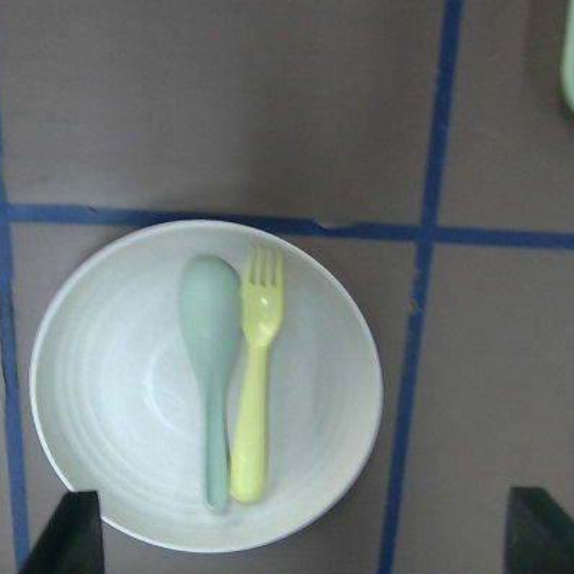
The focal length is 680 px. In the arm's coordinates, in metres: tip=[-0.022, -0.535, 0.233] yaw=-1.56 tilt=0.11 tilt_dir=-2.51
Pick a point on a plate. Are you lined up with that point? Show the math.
Plate: at (116, 404)
Where the gripper would land: (256, 287)
Offset right in the image ≈ -0.085 m
Offset up in the image ≈ -0.071 m
Image right, in the arm's axes = (cos(yaw), sin(yaw)) = (cos(-1.56), sin(-1.56)) = (0.011, -1.000)
Image up, in the arm's axes = (-sin(yaw), cos(yaw)) = (1.000, 0.011)
Move = offset right * image right + offset up * image up = -0.085 * (0.011, -1.000) + (-0.071) * (1.000, 0.011) = (-0.072, 0.084) m
Target = tip + move = (-0.022, -0.535) + (-0.072, 0.084) = (-0.094, -0.451) m
Length of the move = sqrt((-0.072)^2 + 0.084^2) = 0.111 m
Lined up (within 0.02 m)? 0.111 >= 0.02, so no
